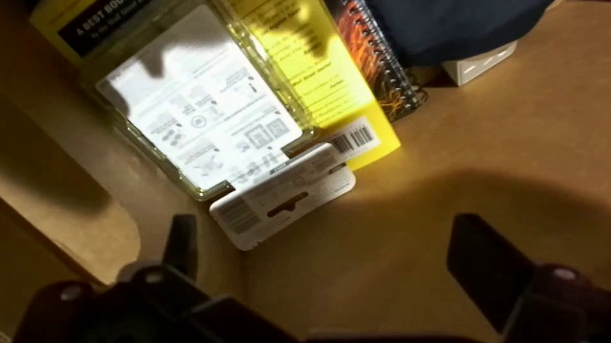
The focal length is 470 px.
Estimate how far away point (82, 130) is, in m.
0.247
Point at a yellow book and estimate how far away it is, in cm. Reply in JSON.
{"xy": [286, 26], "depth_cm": 27.6}
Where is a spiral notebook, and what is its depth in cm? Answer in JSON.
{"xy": [367, 39], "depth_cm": 29.7}
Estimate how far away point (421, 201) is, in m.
0.269
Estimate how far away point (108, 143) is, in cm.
26.7
